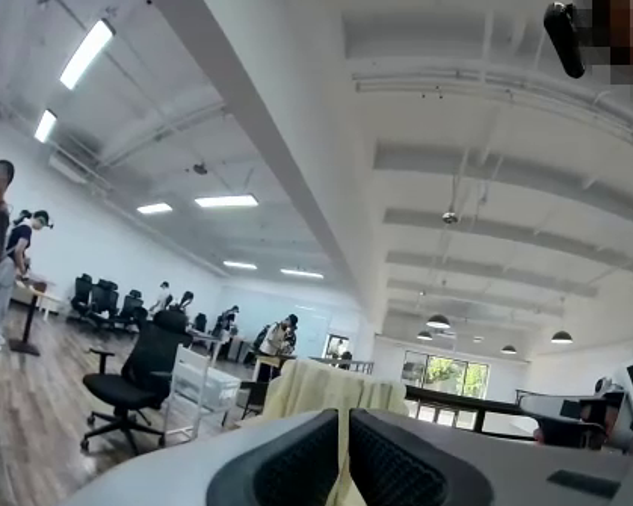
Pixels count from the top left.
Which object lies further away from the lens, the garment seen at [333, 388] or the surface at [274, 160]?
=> I think the surface at [274, 160].
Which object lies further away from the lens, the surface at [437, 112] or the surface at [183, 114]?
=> I think the surface at [183, 114].
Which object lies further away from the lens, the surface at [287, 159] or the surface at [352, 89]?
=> I think the surface at [352, 89].
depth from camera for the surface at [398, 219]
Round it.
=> Around 4.1 meters.
